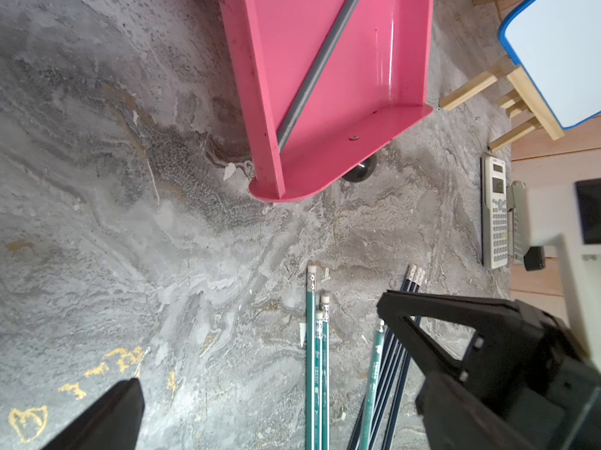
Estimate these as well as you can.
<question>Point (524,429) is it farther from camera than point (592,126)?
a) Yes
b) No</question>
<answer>b)</answer>
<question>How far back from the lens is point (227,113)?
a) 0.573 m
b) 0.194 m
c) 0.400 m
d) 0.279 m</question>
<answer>b)</answer>
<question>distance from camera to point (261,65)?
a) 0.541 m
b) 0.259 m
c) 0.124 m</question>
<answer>c)</answer>
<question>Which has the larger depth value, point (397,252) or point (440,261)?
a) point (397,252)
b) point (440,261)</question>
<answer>b)</answer>
